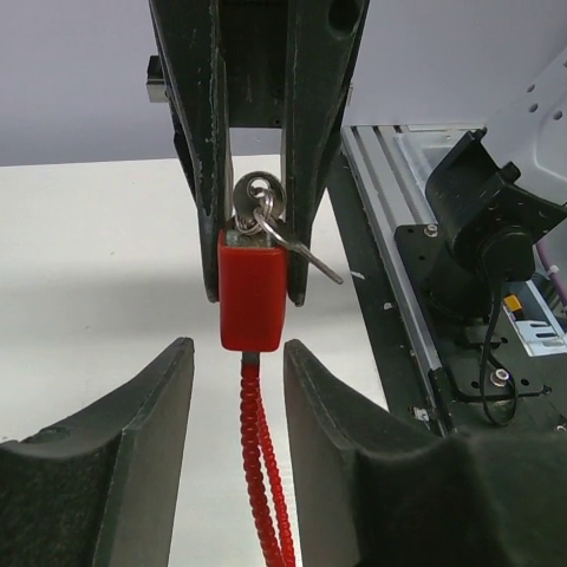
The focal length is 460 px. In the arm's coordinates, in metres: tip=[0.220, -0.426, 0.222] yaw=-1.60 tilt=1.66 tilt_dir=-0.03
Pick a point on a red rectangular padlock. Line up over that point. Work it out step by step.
Red rectangular padlock: at (251, 265)
Where the gripper would land: (235, 347)
Error right in the image ~ 0.005 m
Error up in the image ~ -0.006 m, after correcting for the viewing angle (in raw pixels, the point is above the landing spot)
Image right, in the arm's axes = (cos(yaw), sin(yaw)) = (cos(-1.60), sin(-1.60)) = (-0.029, -1.000)
Image up, in the arm's axes = (-sin(yaw), cos(yaw)) = (1.000, -0.029)
Move = error right * image right + error up * image up = 0.005 * (-0.029, -1.000) + (-0.006) * (1.000, -0.029) = (-0.006, -0.005) m
Target = tip + move = (0.220, -0.426) + (-0.006, -0.005) = (0.214, -0.431) m
Distance to move = sqrt((-0.006)**2 + (-0.005)**2) = 0.008 m
Already lined up (within 0.02 m)? 0.008 < 0.02, so yes
